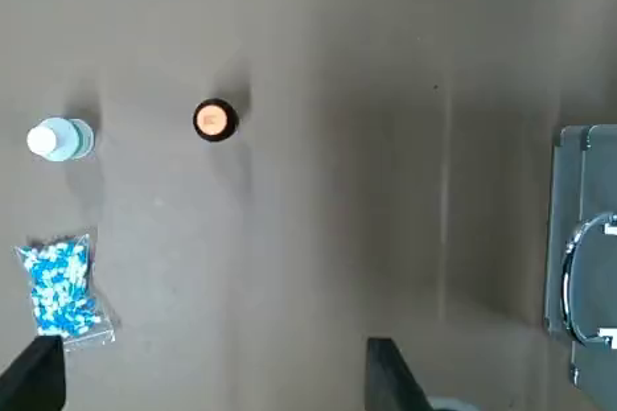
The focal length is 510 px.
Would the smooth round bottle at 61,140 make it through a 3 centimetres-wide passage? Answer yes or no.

no

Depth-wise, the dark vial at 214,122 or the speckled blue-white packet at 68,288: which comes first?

the dark vial

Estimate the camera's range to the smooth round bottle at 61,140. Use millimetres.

527 millimetres

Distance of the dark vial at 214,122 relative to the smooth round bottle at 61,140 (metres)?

0.160 metres

